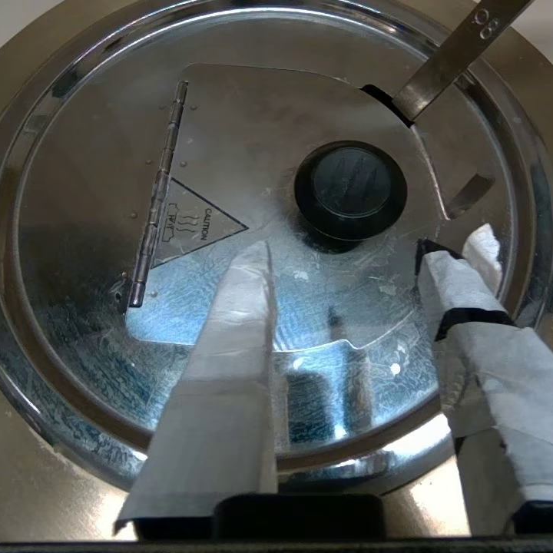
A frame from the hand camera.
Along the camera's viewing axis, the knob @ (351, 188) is 19 centimetres out.
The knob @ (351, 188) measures 4 centimetres across.
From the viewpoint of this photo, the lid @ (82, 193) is 20 centimetres away.
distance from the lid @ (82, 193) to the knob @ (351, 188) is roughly 11 centimetres
